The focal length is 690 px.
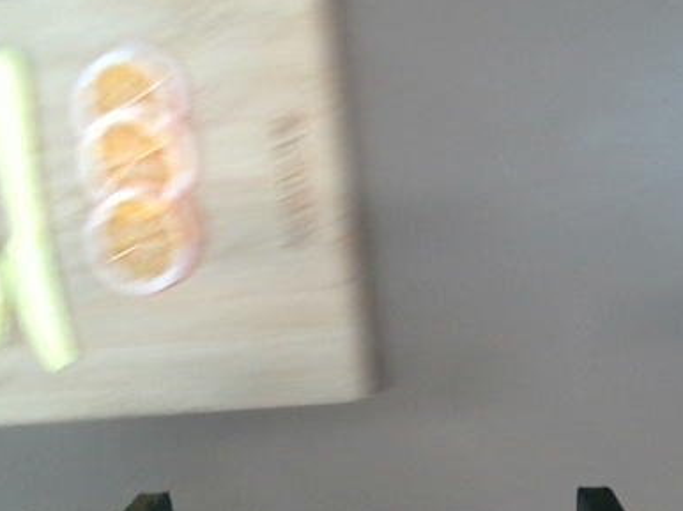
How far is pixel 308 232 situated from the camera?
14.33 inches

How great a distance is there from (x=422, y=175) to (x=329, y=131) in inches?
2.10

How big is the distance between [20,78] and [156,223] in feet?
0.342

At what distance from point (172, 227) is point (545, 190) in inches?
7.84

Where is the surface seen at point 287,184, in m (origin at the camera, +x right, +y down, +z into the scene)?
(-0.027, -0.037, 0.363)

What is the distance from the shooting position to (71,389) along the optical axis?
405mm

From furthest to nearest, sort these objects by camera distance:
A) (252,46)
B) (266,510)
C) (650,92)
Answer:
(266,510)
(252,46)
(650,92)

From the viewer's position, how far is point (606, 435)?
1.162 ft

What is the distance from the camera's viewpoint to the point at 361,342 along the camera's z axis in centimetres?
37.2

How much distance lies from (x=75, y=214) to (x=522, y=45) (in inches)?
10.00

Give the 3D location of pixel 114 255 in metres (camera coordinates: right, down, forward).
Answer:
(-0.122, 0.000, 0.388)

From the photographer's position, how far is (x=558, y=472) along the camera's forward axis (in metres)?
0.362

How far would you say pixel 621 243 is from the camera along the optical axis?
341 millimetres

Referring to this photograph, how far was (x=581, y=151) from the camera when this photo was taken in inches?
13.43

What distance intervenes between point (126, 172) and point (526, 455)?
264 mm

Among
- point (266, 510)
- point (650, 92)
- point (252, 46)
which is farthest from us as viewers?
point (266, 510)

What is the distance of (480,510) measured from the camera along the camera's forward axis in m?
0.374

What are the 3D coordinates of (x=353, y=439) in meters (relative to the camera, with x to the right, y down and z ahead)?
(0.007, 0.103, 0.387)

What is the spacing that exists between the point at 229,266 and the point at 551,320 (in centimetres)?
17.4

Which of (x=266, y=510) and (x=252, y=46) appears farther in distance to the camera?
(x=266, y=510)

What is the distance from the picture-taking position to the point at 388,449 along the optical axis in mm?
383

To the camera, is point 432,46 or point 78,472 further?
point 78,472
